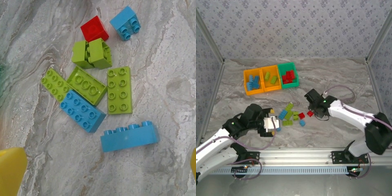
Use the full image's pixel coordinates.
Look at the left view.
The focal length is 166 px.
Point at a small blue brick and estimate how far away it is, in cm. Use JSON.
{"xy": [125, 22], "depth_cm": 21.4}
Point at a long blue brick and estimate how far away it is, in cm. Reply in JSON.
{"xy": [129, 137], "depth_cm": 18.3}
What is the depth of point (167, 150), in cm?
19.4
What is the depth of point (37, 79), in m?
0.303
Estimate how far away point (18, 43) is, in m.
0.347
